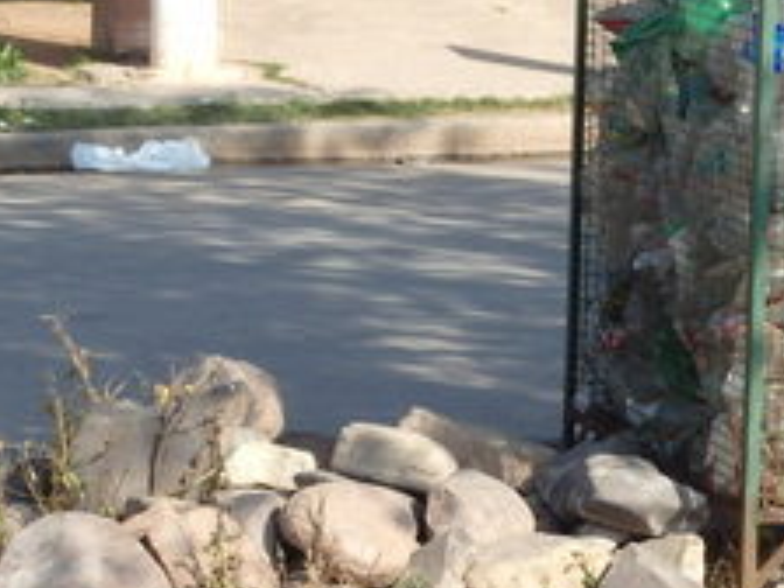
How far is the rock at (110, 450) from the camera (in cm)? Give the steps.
Opposite edges: (114, 400), (114, 514)
Actual size ≈ 24.2 cm
Size in the image = 514 − 400 = 114 px
Focal length ≈ 2940 px
Depth = focal length × actual size / size in the image = 2940 × 24.2 / 114 = 624.1 cm
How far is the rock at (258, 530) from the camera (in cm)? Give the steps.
Opposite edges: (219, 496), (280, 568)
Actual size ≈ 19.8 cm
Size in the image = √((280 − 219)² + (568 − 496)²) = 94 px
Depth = focal length × actual size / size in the image = 2940 × 19.8 / 94 = 619.3 cm
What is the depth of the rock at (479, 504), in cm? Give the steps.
Opposite edges: (425, 498), (536, 521)
Actual size ≈ 24.4 cm
Size in the image = √((536 − 425)² + (521 − 498)²) = 113 px
Depth = focal length × actual size / size in the image = 2940 × 24.4 / 113 = 634.8 cm
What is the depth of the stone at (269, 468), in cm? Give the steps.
Opposite edges: (222, 462), (318, 468)
Actual size ≈ 21.0 cm
Size in the image = √((318 − 222)² + (468 − 462)²) = 96 px
Depth = focal length × actual size / size in the image = 2940 × 21.0 / 96 = 643.1 cm
